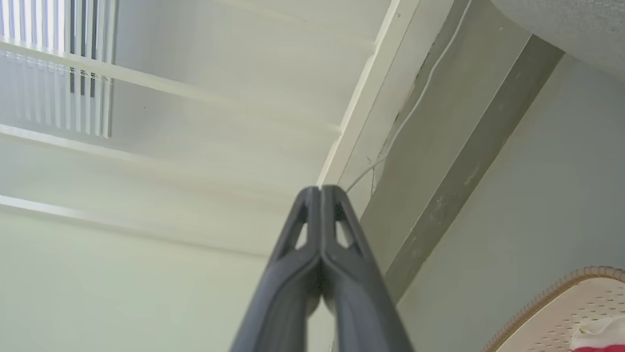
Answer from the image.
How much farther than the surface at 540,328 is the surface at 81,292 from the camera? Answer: roughly 50 cm
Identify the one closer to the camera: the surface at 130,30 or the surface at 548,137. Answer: the surface at 548,137
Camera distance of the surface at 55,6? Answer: roughly 76 cm
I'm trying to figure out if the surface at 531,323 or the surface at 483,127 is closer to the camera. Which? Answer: the surface at 531,323
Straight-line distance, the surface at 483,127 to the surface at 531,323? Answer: roughly 36 cm
